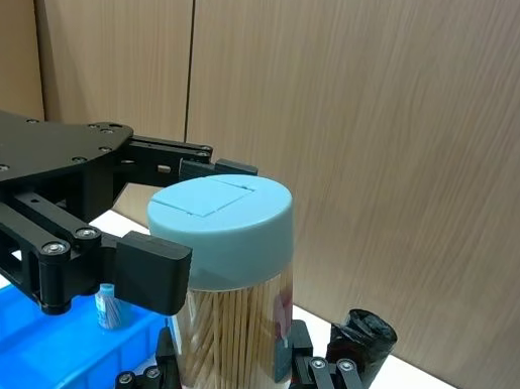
Question: Not the length, the width: how wide is the lid at (233,219)?
[1] 1.6 inches [2] 0.4 inches [3] 0.8 inches
Answer: 1

